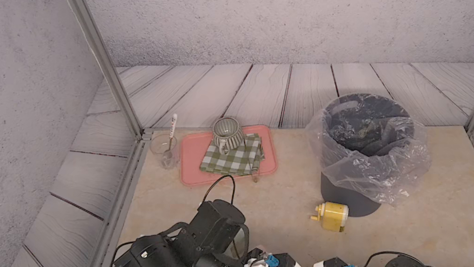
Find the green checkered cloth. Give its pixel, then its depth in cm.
(247, 158), 113.2 cm
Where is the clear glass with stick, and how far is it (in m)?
(165, 144), 1.126 m
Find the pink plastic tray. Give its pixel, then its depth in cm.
(194, 145), 118.8 cm
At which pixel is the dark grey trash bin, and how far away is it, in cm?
(366, 138), 97.4 cm
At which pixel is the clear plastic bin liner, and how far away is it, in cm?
(368, 141), 99.1 cm
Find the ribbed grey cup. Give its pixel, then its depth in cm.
(228, 137), 111.2 cm
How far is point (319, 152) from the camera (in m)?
0.942
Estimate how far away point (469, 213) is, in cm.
102.2
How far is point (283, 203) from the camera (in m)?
1.052
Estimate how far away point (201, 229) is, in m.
0.490
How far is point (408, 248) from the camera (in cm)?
94.8
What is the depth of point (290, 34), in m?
1.010
